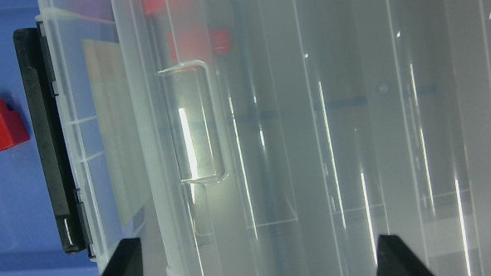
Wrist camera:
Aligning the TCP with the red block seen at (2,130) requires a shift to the left.
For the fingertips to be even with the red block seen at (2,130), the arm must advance 247 millimeters.
